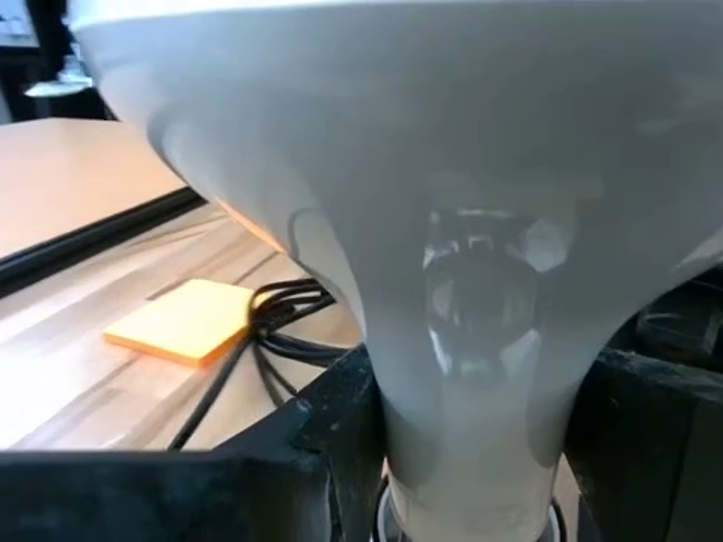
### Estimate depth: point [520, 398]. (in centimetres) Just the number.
7.2

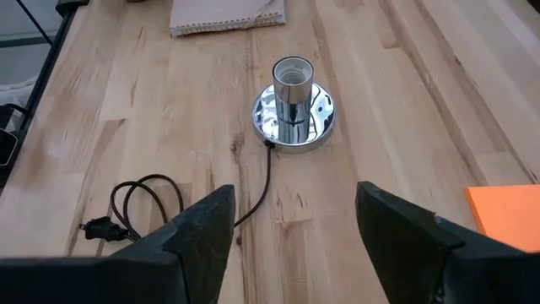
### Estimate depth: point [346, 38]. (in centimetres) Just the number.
39.8

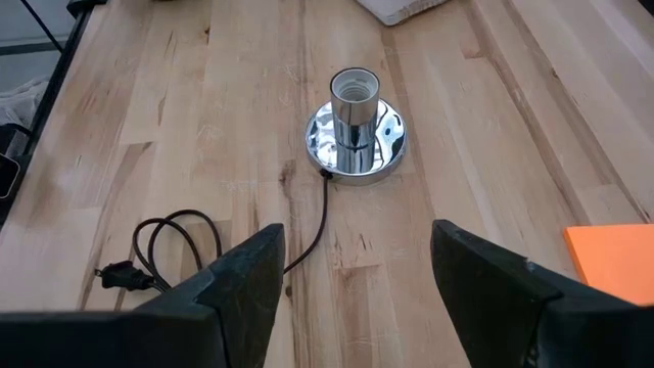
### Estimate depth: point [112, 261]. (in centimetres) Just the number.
29.2

